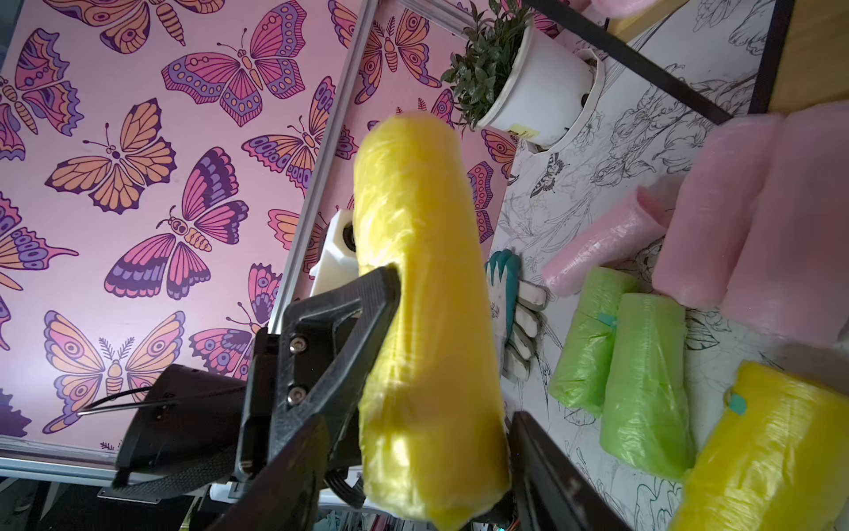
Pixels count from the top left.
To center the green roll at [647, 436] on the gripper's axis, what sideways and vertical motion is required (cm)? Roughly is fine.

18cm right and 14cm down

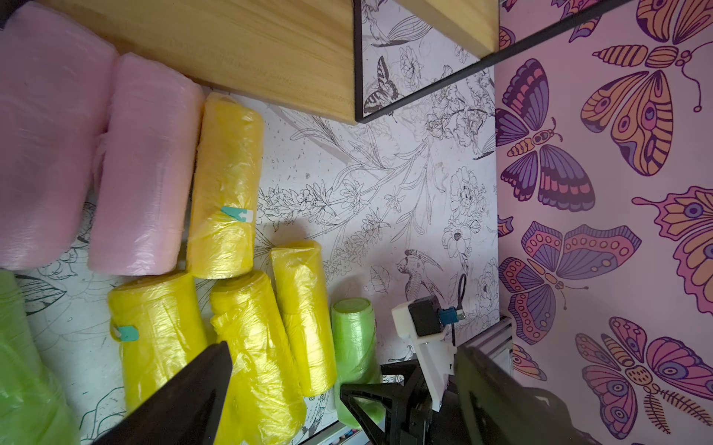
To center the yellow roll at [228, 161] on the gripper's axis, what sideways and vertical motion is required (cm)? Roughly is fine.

9cm left and 4cm up

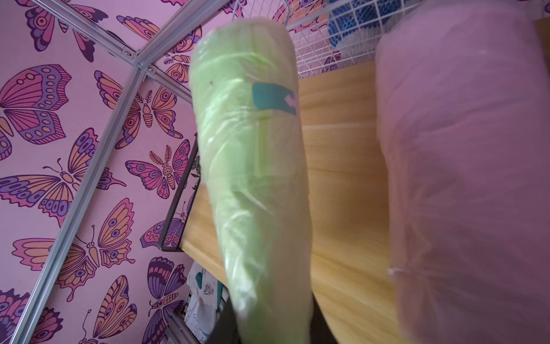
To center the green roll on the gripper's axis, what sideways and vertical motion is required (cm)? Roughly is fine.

1cm left and 8cm up

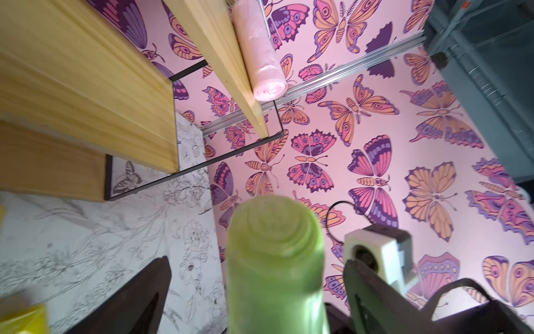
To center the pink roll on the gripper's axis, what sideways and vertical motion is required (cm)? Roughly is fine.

1cm right and 8cm up

